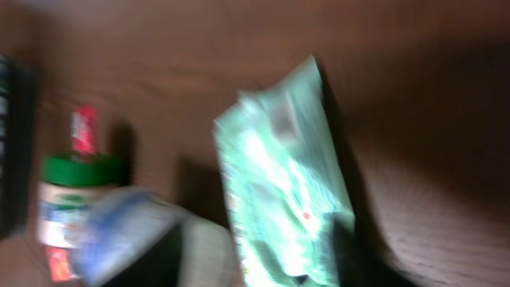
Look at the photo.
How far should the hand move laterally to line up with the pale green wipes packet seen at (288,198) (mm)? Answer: 19 mm to the right.
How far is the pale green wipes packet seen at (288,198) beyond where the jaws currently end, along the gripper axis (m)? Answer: 0.045 m.
